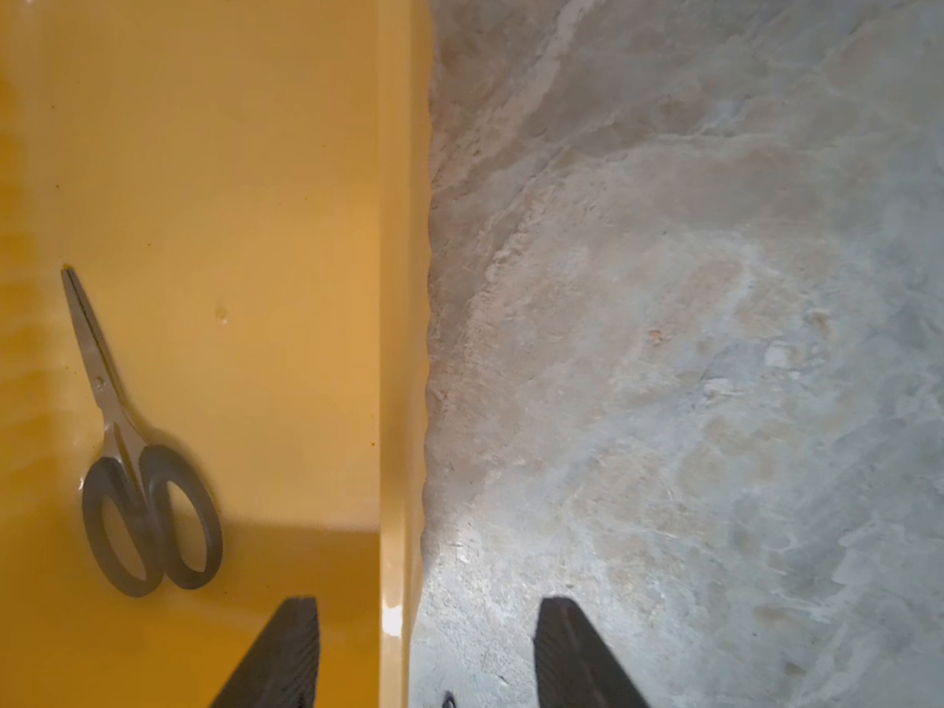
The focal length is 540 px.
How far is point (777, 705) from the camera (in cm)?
16.5
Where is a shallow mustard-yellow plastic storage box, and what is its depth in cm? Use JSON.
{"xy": [87, 38], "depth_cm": 17.8}
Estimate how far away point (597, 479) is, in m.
0.167
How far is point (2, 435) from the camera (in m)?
0.193
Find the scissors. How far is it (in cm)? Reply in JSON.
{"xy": [129, 480], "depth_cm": 20.9}
